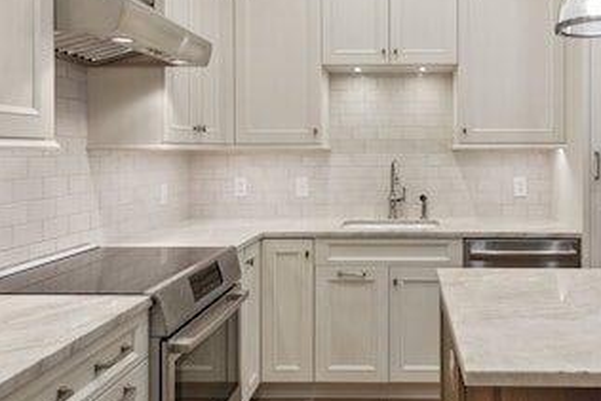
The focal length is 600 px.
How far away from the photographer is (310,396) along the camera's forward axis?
11.1 feet

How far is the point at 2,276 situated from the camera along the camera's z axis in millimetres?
2168

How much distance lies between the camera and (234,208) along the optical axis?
3.83 m

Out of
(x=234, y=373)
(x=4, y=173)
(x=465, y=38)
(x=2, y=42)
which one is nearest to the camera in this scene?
(x=2, y=42)

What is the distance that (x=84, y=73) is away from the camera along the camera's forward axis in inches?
105

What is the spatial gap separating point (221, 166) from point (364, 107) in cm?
96

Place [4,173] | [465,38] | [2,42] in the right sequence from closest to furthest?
[2,42]
[4,173]
[465,38]

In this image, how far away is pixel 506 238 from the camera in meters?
3.02

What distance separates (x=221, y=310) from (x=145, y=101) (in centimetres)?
97

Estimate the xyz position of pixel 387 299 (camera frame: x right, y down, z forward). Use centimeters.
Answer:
(47, 52, 320)

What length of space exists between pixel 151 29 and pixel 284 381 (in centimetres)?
202

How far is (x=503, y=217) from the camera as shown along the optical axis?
355 centimetres

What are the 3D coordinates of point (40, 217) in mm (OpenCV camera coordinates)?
(-946, 53, 2414)

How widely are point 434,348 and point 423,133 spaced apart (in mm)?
1286

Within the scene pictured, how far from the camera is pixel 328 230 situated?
3237 millimetres

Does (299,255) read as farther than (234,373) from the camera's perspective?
Yes

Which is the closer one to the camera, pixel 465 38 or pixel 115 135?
pixel 115 135

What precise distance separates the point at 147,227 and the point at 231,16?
1.27m

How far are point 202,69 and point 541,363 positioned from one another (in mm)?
2431

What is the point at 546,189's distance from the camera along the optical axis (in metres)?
3.50

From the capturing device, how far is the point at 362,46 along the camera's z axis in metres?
3.36

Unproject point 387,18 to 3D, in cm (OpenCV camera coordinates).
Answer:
(50, -105, 331)
